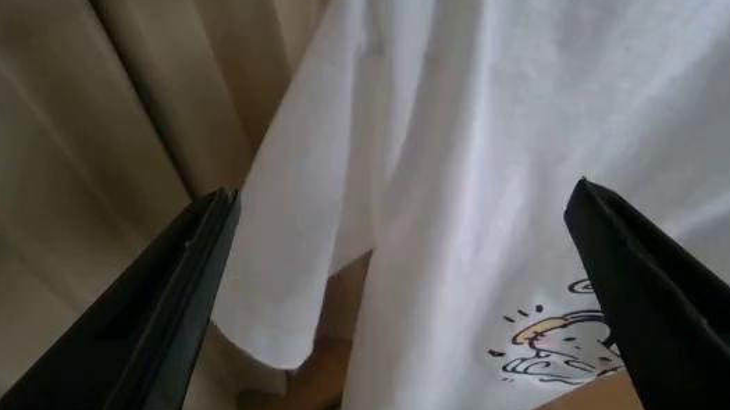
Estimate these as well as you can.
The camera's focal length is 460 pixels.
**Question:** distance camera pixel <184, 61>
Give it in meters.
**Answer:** Its depth is about 0.60 m.

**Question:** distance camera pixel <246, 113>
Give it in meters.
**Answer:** Its depth is about 0.72 m.

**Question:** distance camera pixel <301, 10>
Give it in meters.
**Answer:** Its depth is about 0.64 m.

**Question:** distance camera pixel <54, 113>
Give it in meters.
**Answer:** Its depth is about 0.57 m.

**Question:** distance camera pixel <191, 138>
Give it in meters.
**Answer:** Its depth is about 0.67 m.

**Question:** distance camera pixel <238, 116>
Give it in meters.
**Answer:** Its depth is about 0.72 m.

